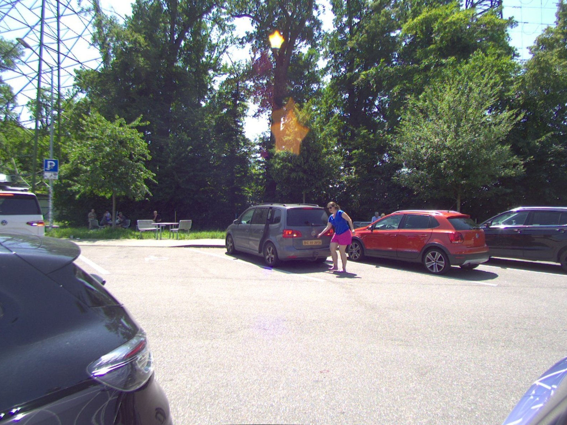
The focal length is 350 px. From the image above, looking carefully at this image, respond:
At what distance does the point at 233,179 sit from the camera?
96.5 feet

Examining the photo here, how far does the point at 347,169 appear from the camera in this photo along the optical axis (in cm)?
2861

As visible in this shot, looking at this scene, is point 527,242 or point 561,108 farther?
point 561,108

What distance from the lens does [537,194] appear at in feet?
68.3

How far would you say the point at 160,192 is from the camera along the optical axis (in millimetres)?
25294

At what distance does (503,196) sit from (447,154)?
515 cm

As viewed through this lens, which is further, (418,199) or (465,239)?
(418,199)

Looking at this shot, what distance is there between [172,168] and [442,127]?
18.6 meters

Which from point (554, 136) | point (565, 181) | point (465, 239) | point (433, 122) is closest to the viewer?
point (465, 239)

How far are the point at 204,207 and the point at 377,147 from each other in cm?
1434

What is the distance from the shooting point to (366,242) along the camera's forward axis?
33.3 feet

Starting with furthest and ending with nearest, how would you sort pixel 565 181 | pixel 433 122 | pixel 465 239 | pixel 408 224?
pixel 565 181 → pixel 433 122 → pixel 408 224 → pixel 465 239

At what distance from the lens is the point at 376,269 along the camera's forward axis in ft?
29.1

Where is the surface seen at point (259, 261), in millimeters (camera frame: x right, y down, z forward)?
(-694, 1334, 9946)

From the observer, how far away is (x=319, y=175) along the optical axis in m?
18.3

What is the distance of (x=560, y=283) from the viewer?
7480 millimetres

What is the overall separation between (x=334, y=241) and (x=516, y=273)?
13.9 feet

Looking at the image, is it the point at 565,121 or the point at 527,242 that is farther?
the point at 565,121

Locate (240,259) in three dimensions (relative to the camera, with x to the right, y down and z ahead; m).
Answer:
(-1.26, 1.31, 10.11)

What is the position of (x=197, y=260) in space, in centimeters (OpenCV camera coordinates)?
(-243, 130, 979)

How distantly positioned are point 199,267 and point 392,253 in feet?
16.5

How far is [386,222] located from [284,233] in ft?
10.9

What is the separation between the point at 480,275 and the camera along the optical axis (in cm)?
835
